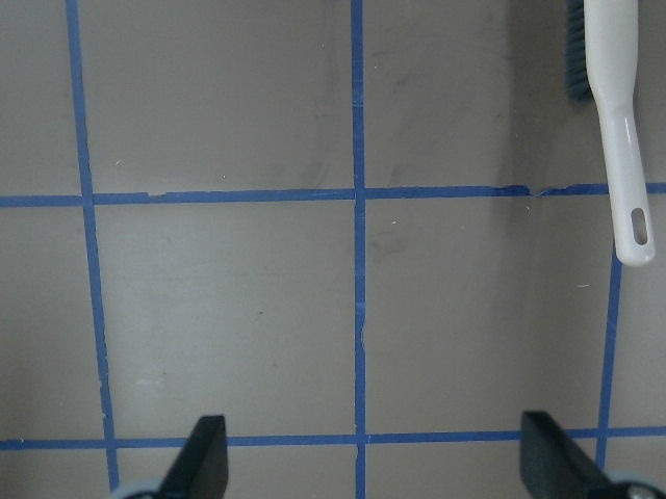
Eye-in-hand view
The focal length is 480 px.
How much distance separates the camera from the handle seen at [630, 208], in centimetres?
The camera is 36.1cm from the handle seen at [630, 208].

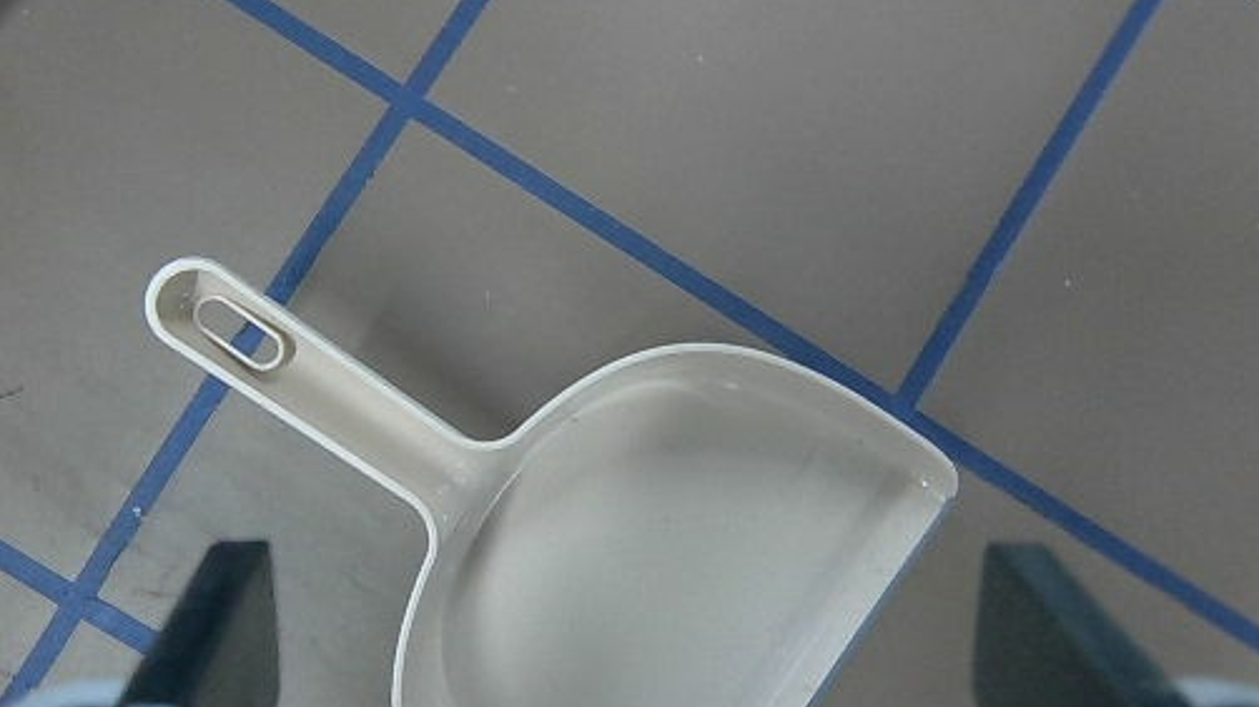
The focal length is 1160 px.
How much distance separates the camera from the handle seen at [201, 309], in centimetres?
The camera is 46.6cm from the handle seen at [201, 309].

